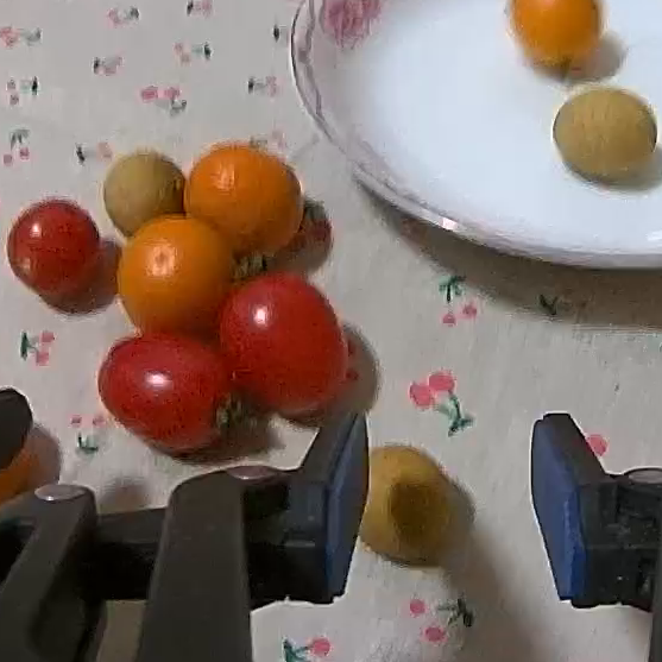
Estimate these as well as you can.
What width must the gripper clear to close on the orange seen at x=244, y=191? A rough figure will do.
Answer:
3 centimetres
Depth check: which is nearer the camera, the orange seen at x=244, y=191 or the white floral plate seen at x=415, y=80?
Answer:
the orange
